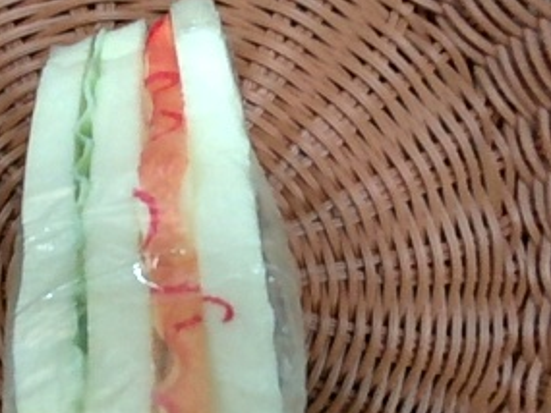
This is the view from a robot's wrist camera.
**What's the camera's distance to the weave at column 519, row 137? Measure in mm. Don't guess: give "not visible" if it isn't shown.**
about 214 millimetres

